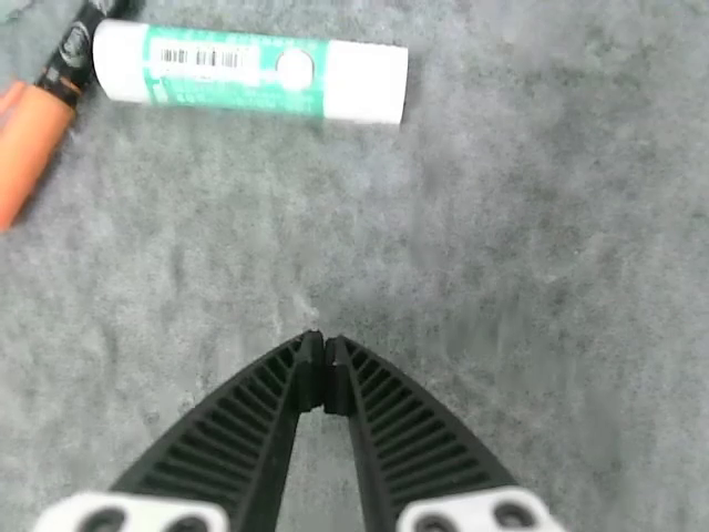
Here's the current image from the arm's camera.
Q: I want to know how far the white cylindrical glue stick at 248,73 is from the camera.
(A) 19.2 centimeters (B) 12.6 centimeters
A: B
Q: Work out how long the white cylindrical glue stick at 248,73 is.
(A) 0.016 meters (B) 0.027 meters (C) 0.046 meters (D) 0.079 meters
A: D
